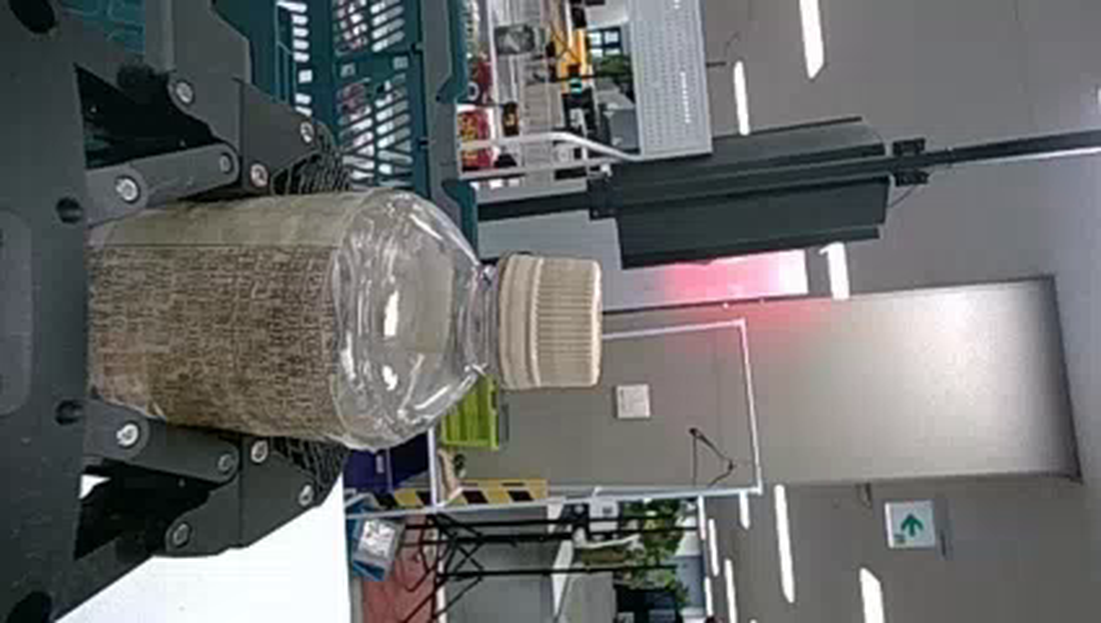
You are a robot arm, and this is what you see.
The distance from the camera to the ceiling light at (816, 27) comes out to 4118 mm.
